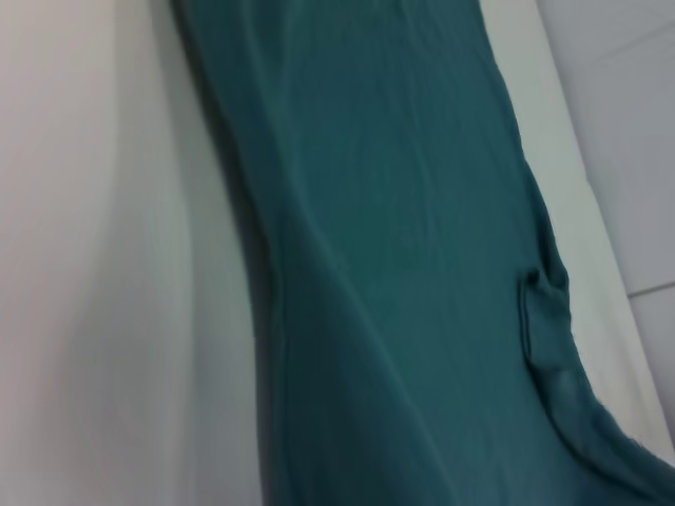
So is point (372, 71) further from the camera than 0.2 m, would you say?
Yes
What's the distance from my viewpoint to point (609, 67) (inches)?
39.8 in
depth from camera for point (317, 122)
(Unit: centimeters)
37.3 cm
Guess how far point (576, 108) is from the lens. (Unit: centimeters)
103.4 cm
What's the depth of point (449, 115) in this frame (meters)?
0.538 m
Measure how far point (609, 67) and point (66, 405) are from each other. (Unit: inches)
40.3 in
